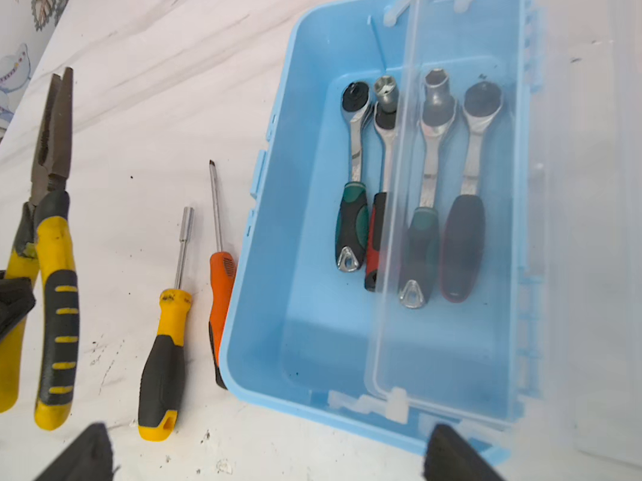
### If the picture were flipped upside down, would the yellow-handled screwdriver @ (162, 377) be below the orange-handled screwdriver @ (222, 266)?
(A) yes
(B) no
B

### If every pixel's y were replaced by height minus y, which side would the orange-handled screwdriver @ (222, 266) land on, right or left?
(A) right
(B) left
B

### If this photo were rotated 180 degrees, would the orange-handled screwdriver @ (222, 266) end up left of centre?
(A) no
(B) yes
A

### Sweeping left in the camera image, does the gripper travel toward or away from the yellow-handled screwdriver @ (162, 377)?
(A) toward
(B) away from
A

### If the items were numbered upward starting from the bottom of the picture, which of the yellow-handled screwdriver @ (162, 377) or the orange-handled screwdriver @ (222, 266) gets the larger number?
(A) the yellow-handled screwdriver
(B) the orange-handled screwdriver
B

